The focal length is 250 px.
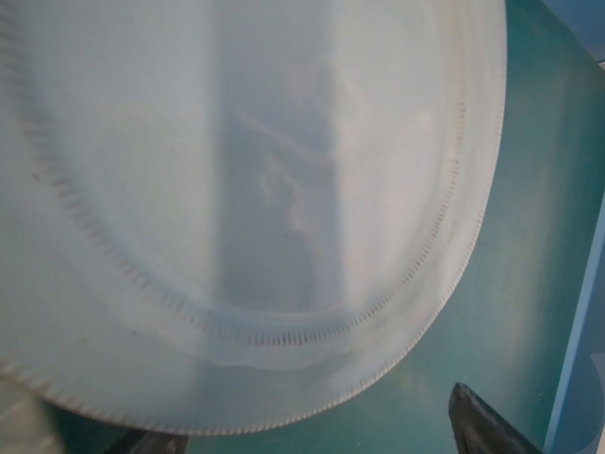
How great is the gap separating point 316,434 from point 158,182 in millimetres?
136

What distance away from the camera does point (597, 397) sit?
1.144ft

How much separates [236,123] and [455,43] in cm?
12.4

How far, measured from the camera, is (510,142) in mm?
190

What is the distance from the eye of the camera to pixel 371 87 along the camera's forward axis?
114mm

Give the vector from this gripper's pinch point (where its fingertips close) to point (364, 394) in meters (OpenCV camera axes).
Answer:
(0.032, 0.035, 0.056)

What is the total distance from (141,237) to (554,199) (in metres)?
0.355

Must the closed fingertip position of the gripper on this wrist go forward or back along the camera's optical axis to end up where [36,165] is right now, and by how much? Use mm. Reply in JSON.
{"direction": "back", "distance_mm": 19}

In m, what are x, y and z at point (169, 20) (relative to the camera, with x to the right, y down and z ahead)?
(-0.037, -0.053, 0.080)

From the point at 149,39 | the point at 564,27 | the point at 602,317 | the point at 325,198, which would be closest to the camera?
the point at 149,39

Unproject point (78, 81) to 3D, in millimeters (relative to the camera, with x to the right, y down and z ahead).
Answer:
(-56, -34, 72)

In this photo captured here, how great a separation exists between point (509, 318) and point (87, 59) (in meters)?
0.332

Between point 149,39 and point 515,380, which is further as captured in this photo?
point 515,380

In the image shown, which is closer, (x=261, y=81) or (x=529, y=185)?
(x=261, y=81)

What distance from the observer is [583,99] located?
0.821ft

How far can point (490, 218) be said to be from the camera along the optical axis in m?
0.190

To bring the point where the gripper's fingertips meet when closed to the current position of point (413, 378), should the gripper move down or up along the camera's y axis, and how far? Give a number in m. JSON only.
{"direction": "down", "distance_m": 0.041}

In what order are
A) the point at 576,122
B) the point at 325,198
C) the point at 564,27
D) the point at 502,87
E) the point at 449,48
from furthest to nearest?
the point at 576,122, the point at 564,27, the point at 502,87, the point at 449,48, the point at 325,198

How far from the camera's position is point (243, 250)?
9.7 centimetres

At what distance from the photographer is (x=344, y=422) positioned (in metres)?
0.139

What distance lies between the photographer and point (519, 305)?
0.794ft

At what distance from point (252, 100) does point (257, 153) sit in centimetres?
1.6

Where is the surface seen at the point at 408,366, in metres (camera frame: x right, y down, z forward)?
(0.073, 0.090, 0.163)

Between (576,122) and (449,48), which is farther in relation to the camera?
(576,122)

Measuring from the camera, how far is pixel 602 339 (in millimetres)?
354

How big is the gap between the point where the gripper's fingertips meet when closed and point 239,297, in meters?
0.046

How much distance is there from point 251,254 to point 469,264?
0.171m
